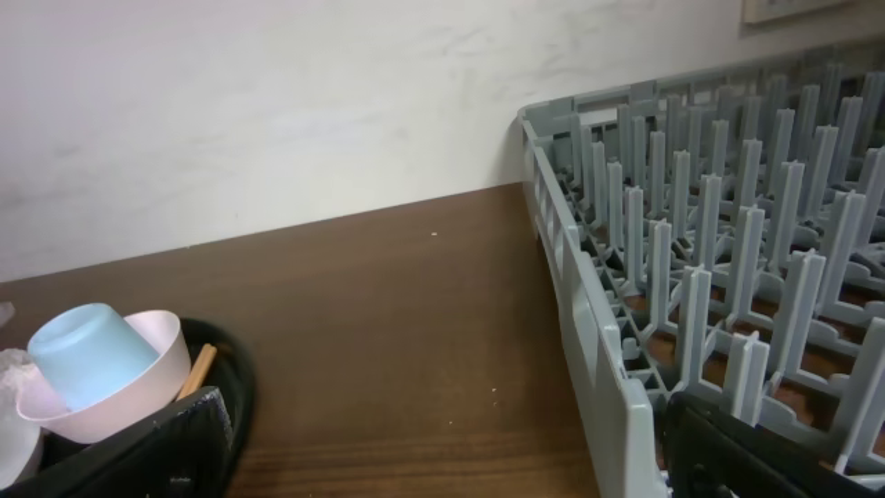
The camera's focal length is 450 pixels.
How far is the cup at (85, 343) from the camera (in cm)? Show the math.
Actual size ≈ 7.3 cm
Endpoints: (62, 313), (119, 389)
Apparent size = sqrt((119 - 62)^2 + (389 - 313)^2) = 95 px
Distance = focal length * actual size / apparent size = 450 * 7.3 / 95 = 34.6 cm
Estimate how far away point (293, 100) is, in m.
0.566
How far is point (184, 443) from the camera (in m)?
0.079
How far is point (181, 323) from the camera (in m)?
0.453
